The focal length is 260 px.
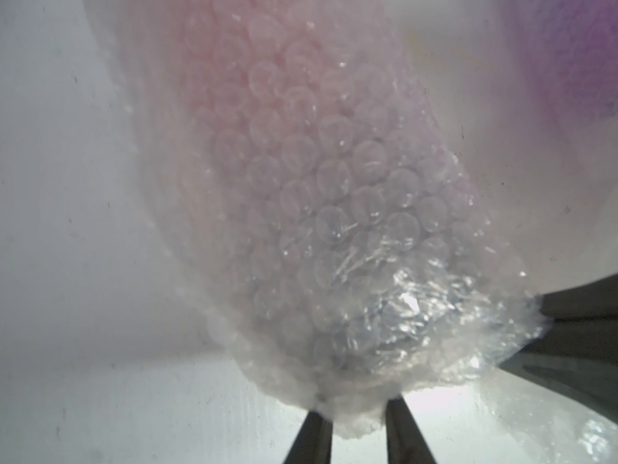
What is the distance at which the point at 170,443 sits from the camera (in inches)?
6.27

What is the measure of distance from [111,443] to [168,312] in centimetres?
7.5

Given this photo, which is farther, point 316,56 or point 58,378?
point 58,378

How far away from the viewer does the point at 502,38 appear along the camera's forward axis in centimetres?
17.9

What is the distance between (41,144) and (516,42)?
1.037 ft

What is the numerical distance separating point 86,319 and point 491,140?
0.279 m

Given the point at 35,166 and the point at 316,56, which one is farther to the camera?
the point at 35,166

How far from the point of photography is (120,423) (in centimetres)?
15.8

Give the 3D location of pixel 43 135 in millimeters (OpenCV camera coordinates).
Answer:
(-151, -52, 167)

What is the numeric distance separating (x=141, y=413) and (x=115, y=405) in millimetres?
15

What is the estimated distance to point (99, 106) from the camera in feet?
0.552

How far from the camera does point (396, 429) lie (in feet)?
0.218

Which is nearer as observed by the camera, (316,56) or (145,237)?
(316,56)

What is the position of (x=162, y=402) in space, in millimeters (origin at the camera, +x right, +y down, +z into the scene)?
(-86, 94, 160)

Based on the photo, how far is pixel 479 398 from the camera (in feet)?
0.552

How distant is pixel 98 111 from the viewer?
168 mm

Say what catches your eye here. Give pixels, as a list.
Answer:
- pink vase (241, 80)

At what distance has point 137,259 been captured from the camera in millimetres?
164
